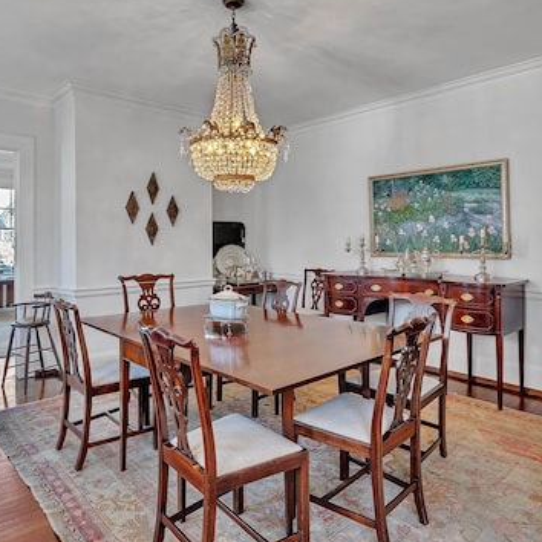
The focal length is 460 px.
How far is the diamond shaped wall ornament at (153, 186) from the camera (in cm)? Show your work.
Edge pixels: (154, 172), (152, 204)
True size ≈ 33.4 cm
Apparent size = √((154 − 152)² + (204 − 172)²) = 32 px
Distance = focal length × true size ÷ apparent size = 460 × 33.4 ÷ 32 = 480.1 cm
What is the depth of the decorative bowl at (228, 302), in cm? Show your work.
Edge pixels: (208, 302), (248, 302)
True size ≈ 23.6 cm
Apparent size = 248 − 208 = 40 px
Distance = focal length × true size ÷ apparent size = 460 × 23.6 ÷ 40 = 271.4 cm
